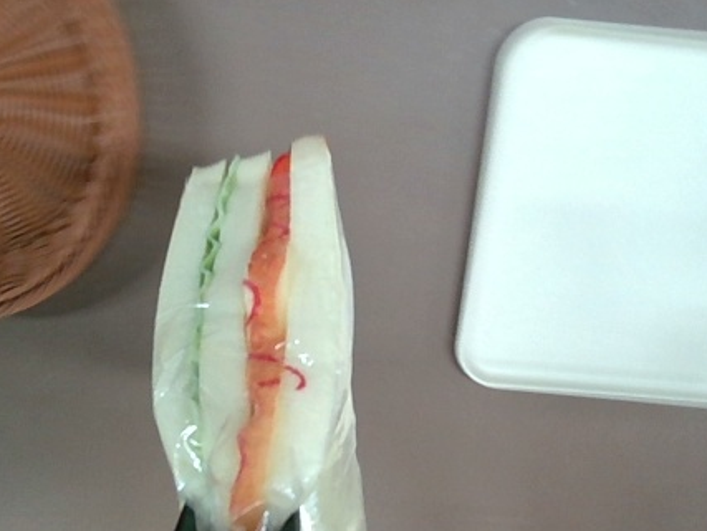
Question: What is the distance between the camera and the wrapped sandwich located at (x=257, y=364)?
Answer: 13.7 cm.

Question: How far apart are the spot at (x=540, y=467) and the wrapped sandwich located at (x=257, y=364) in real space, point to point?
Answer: 45.4 cm.

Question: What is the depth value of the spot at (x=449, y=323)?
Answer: 49.7 cm.

